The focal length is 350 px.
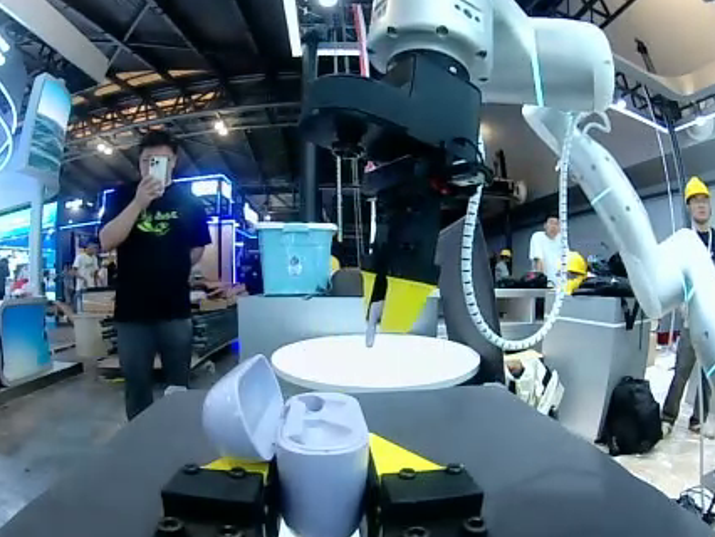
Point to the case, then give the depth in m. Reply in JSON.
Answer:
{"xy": [323, 484], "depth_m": 0.081}

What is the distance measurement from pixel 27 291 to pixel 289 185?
5.02 m

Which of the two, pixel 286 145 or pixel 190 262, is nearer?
pixel 190 262

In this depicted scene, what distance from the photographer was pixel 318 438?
8.8cm

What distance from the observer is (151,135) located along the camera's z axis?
1.30 meters

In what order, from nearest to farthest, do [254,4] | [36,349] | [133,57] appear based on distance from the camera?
[36,349], [254,4], [133,57]

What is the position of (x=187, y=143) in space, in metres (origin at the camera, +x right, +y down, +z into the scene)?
(-3.251, -2.539, 6.059)

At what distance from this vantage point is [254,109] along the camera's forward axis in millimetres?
5411

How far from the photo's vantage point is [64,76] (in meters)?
2.32

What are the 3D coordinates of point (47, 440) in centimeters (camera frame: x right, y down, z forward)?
(-175.8, 94.7, 124.9)

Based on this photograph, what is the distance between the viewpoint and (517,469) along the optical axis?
1.100ft

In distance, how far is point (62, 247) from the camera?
4.52m

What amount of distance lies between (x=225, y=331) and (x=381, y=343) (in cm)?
246.7

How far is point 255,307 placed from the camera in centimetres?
134.6

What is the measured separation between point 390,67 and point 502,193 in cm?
597.7

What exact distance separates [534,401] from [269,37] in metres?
5.40

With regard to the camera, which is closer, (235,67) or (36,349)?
(36,349)

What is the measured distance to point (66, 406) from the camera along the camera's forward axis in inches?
69.06
